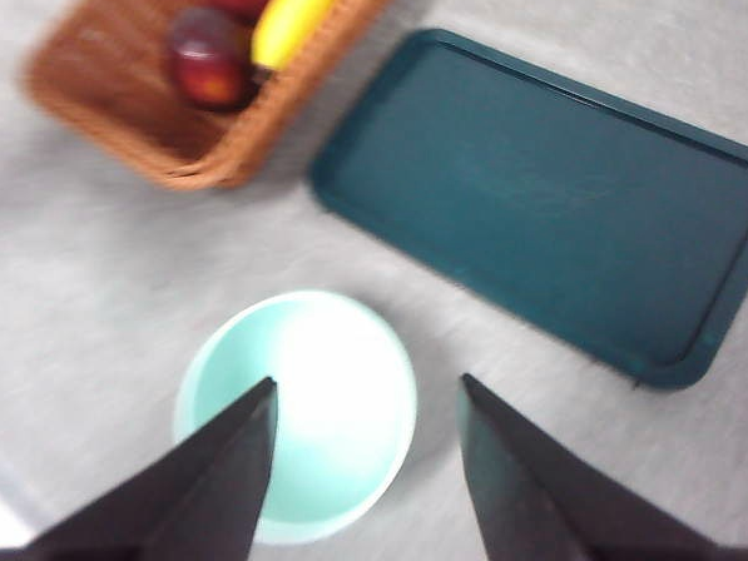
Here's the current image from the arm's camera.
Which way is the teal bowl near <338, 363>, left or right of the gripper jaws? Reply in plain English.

In this image, the teal bowl near <338, 363> sits on the gripper's left.

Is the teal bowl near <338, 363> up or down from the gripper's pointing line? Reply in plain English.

For pointing at the teal bowl near <338, 363>, the required vertical shift in gripper coordinates is down.

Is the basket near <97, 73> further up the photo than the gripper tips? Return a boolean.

True.

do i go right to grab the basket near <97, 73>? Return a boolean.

false

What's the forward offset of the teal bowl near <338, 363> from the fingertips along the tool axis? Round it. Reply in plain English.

Measured along the approach axis, the fingertips are short of the teal bowl near <338, 363> by 0.19 metres.

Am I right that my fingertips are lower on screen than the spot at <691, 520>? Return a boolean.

False.

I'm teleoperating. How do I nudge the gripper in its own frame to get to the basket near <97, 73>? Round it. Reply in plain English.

The TCP reaches the basket near <97, 73> after a tool-frame translation of 0.21 metres left, 0.05 metres up and 0.36 metres forward.

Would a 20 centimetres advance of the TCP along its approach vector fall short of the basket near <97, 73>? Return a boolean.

true

